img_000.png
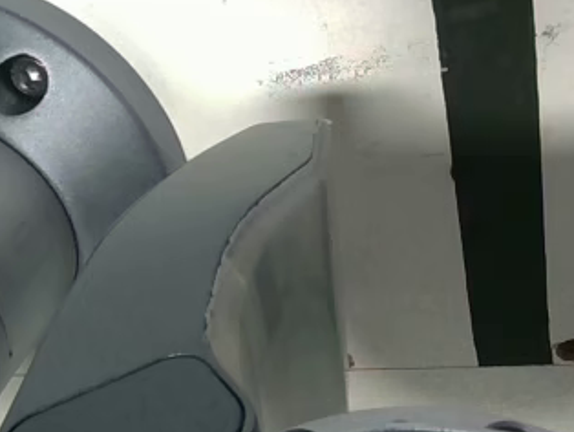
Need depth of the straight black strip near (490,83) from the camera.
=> 0.152m
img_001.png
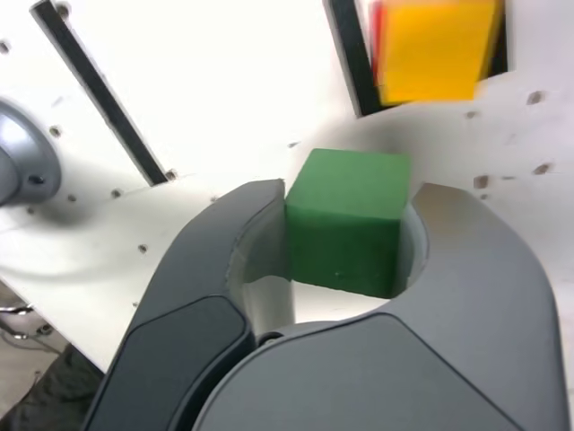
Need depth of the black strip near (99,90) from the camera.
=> 0.268m
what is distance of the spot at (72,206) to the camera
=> 0.344m
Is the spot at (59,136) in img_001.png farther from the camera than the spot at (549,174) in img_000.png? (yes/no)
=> Yes
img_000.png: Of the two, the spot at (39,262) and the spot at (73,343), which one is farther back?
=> The spot at (39,262)
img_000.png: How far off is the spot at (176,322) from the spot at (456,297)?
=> 0.121m
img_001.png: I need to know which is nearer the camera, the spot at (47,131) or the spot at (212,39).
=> The spot at (212,39)
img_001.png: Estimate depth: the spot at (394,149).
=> 0.261m
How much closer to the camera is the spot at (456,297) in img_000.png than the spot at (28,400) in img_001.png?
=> 0.664m
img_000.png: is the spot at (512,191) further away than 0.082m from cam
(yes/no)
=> Yes
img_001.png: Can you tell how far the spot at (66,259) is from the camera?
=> 0.394m
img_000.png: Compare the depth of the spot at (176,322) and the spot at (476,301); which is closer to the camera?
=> The spot at (176,322)
